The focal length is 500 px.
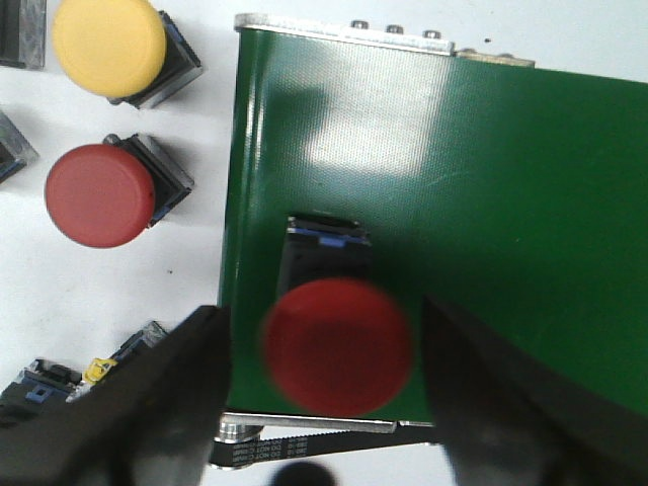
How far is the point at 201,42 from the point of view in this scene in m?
0.245

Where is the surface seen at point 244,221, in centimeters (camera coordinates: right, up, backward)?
(-3.1, 0.0, -19.3)

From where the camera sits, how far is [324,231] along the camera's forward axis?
165mm

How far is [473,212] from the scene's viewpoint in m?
0.198

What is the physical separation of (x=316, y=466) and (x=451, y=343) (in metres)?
0.222

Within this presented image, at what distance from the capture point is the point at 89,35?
172 millimetres

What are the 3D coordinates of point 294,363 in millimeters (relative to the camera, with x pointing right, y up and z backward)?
(-9, -40, -140)

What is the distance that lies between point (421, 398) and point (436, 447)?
0.350ft

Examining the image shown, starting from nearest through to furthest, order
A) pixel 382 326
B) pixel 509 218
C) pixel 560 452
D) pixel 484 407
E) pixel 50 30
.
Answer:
1. pixel 560 452
2. pixel 484 407
3. pixel 382 326
4. pixel 509 218
5. pixel 50 30

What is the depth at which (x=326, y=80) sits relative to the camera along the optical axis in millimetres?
184

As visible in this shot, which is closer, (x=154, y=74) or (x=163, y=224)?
(x=154, y=74)

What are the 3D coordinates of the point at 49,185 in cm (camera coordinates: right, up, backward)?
(-10.0, 1.3, -18.1)

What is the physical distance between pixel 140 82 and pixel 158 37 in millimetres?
17

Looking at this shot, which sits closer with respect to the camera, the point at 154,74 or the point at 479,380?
the point at 479,380

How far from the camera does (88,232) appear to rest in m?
0.184

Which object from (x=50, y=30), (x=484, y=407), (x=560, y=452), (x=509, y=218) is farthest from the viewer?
(x=50, y=30)

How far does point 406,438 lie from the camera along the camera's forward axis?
0.781 feet

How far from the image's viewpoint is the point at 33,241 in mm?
257

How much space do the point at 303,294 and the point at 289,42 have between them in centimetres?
9.4

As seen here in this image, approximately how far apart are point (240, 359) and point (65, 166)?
0.324ft

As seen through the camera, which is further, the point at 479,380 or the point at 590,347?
the point at 590,347

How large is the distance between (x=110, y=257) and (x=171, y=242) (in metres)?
0.032

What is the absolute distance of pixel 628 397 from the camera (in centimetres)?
21.8
